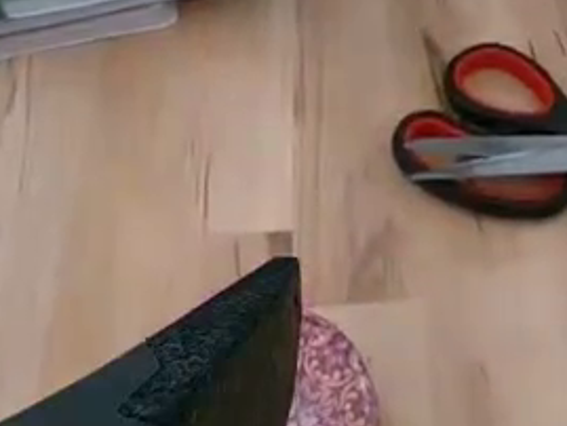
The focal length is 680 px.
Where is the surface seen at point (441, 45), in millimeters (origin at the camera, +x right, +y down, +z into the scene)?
(69, -74, 289)

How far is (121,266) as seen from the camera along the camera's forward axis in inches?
10.54

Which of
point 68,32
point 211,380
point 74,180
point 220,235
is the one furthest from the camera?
point 68,32

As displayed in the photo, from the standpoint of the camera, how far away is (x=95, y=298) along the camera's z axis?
0.263 m

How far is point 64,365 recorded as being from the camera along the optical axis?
25.4 cm

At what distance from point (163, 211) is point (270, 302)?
19.3 centimetres

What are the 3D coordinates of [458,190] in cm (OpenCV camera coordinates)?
(6.5, -0.8, 24.6)

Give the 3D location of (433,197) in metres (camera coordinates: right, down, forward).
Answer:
(0.057, -0.006, 0.255)

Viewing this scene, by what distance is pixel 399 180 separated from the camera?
262 mm

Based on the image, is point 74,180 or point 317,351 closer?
point 317,351

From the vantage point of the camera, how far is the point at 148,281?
0.861 ft

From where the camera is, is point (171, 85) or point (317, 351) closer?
point (317, 351)

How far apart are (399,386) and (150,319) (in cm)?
9.2

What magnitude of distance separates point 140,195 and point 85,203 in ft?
0.072

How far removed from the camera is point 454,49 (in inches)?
11.29

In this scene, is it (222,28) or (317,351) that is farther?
(222,28)

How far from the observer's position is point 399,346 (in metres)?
0.231

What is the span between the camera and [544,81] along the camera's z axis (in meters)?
0.260

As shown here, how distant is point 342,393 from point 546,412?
0.240 feet

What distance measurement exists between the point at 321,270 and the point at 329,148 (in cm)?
5.3

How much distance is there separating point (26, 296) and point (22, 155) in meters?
0.066

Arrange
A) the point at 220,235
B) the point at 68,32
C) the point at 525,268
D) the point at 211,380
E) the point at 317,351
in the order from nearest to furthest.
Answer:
1. the point at 211,380
2. the point at 317,351
3. the point at 525,268
4. the point at 220,235
5. the point at 68,32

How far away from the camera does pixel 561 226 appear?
0.783 feet
